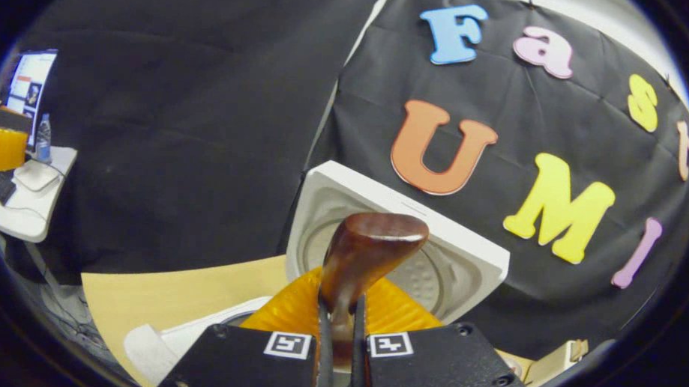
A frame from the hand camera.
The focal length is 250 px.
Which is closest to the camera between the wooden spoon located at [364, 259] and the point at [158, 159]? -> The wooden spoon located at [364, 259], by the look of it.
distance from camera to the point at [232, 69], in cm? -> Close to 76.8 cm.
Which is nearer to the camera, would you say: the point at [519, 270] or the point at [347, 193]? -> The point at [347, 193] is nearer.
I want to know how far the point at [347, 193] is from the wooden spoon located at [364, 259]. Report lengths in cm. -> About 13.3 cm apart.
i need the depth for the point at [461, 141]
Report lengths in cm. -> 68.0 cm, roughly.
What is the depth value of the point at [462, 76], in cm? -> 64.4 cm from the camera.
